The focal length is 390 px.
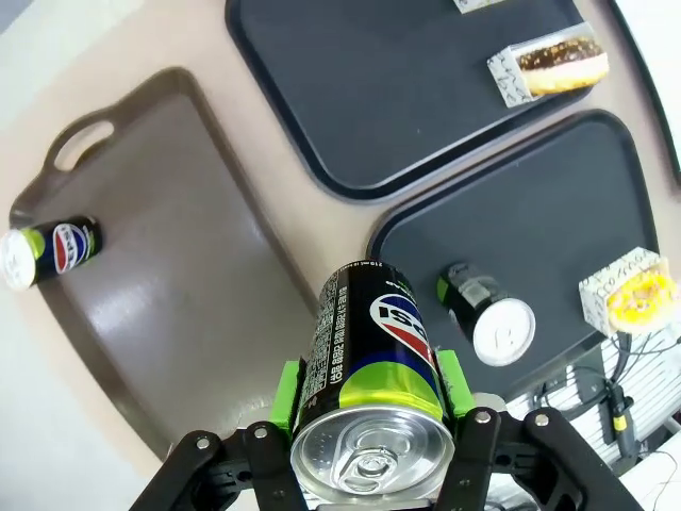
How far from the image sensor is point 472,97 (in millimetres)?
333

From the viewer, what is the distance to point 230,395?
40.7 cm

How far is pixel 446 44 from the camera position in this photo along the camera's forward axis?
1.045 feet

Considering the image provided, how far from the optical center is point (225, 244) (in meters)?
0.362

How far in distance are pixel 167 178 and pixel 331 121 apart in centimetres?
16.7

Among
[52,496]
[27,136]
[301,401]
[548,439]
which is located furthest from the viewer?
[52,496]

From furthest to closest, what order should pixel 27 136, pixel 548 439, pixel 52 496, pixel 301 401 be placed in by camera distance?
pixel 52 496, pixel 27 136, pixel 301 401, pixel 548 439

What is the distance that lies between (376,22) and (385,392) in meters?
0.333

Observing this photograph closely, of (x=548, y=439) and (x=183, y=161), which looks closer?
(x=548, y=439)

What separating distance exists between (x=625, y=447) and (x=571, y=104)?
743 mm

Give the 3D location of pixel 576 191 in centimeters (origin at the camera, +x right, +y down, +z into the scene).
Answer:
(25.4, -7.5, 35.8)

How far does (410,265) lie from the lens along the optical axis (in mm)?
374

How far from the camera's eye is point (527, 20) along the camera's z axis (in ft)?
1.015

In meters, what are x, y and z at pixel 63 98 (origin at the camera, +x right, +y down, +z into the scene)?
(-0.305, -0.179, 0.319)

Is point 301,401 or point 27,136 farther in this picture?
point 27,136

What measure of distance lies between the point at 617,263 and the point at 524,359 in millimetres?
163

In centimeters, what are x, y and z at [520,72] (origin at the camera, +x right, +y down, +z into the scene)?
(15.4, -16.0, 27.8)

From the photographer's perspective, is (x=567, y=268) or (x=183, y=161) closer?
(x=183, y=161)

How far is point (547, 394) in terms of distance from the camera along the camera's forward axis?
582 mm

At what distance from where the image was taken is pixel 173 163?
0.341m

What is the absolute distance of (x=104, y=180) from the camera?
0.342m

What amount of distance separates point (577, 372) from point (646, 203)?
0.354 meters

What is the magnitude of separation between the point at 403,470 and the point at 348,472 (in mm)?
18
